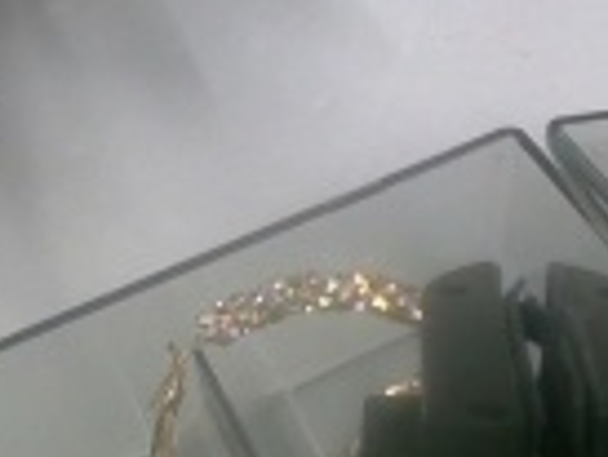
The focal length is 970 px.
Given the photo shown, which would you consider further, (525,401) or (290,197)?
(290,197)

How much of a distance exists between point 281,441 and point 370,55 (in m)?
0.104

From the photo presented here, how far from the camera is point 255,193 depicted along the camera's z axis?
0.696 ft

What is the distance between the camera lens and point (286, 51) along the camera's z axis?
0.240 m

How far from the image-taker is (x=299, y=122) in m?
0.225

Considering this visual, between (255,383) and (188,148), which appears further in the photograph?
(188,148)

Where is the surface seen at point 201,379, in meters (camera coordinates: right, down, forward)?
(-0.018, 0.028, 0.182)

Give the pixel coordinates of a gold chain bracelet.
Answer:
[272,308]

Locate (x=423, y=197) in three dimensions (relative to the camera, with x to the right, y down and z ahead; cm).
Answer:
(2.0, -0.5, 15.8)

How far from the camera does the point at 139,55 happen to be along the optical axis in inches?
9.60

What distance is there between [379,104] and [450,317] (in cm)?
13.6

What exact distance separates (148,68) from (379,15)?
0.057 metres

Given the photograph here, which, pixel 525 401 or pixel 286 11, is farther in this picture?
pixel 286 11

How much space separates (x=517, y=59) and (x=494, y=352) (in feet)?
0.515

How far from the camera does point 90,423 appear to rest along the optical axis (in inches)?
6.67

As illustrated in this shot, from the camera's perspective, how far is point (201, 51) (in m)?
0.243

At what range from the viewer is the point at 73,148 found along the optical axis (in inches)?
8.88

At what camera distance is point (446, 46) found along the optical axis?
0.236 m
